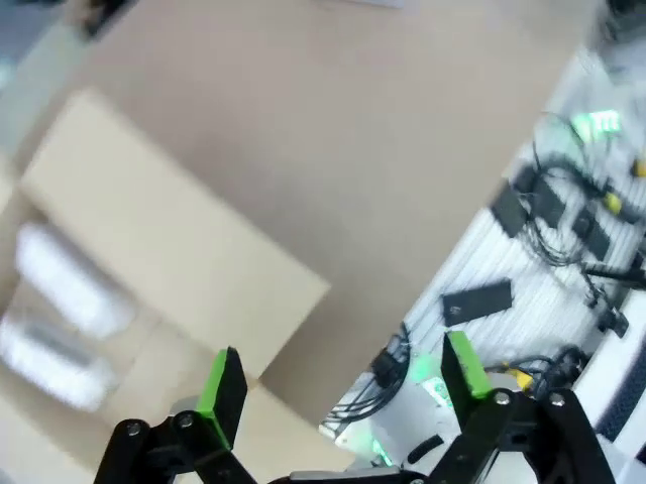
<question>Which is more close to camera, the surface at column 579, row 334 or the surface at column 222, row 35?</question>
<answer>The surface at column 222, row 35.</answer>
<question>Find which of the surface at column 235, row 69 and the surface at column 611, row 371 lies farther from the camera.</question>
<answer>The surface at column 611, row 371.</answer>
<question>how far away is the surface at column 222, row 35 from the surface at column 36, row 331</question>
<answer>Approx. 0.496 m.</answer>
